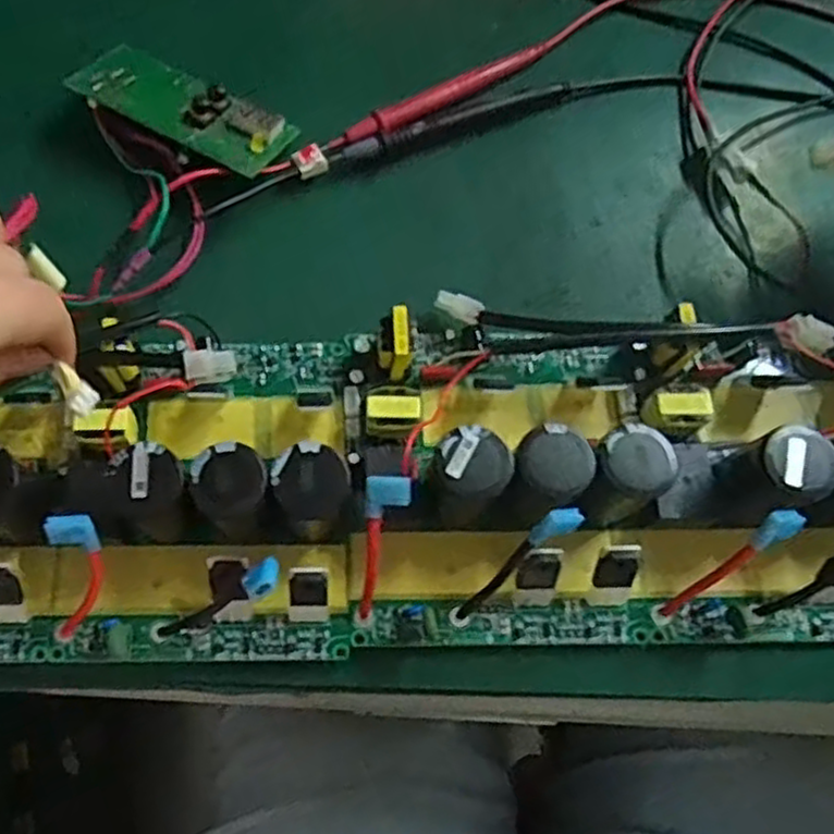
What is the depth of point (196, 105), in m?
0.383
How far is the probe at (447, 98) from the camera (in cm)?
40.5
